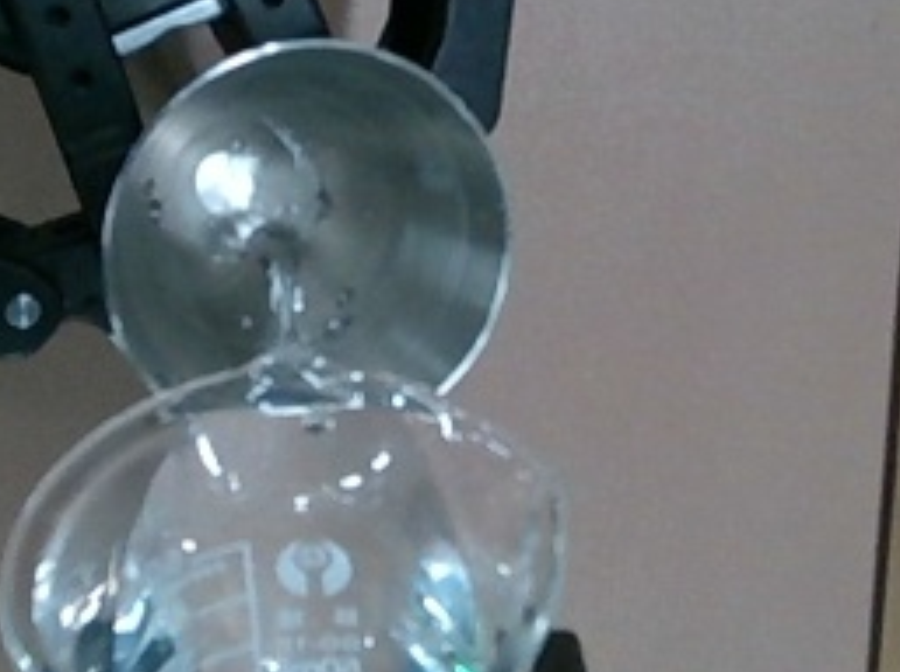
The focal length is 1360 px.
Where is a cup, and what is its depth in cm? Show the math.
Location: (313, 215)
Edges: (106, 211), (506, 216)
Size in pixels = sqrt((506 - 106)^2 + (216 - 211)^2) = 400 px
Actual size ≈ 4.7 cm
Depth = focal length * actual size / size in pixels = 1360 * 4.7 / 400 = 16.0 cm
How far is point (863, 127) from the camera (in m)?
0.305
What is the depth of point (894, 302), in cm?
31.7
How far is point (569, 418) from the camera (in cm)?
31.3
